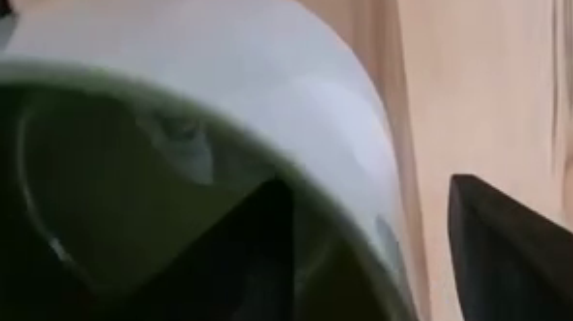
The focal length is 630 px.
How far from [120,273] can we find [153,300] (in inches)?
4.48

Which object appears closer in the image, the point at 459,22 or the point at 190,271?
the point at 190,271

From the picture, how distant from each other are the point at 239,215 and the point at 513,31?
9.8cm

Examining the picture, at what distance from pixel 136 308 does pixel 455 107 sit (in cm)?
11.5

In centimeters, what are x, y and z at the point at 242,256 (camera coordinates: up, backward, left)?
(-1.1, -7.5, 0.5)

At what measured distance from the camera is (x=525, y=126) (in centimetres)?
16.0

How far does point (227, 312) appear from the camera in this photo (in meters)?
0.063

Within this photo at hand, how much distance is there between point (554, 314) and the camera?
0.228ft

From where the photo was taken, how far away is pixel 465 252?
0.313 ft

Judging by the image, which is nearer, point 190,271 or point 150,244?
point 190,271

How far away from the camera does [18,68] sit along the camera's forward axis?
69mm

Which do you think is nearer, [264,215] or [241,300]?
[241,300]

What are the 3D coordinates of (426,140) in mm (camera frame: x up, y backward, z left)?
(6, -163, -37)

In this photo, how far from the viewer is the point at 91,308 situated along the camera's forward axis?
16.9cm

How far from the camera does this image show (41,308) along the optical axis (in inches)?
6.22

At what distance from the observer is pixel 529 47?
0.152 meters

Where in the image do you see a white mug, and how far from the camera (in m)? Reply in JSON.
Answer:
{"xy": [76, 192], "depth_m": 0.166}

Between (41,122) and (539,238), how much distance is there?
0.407ft
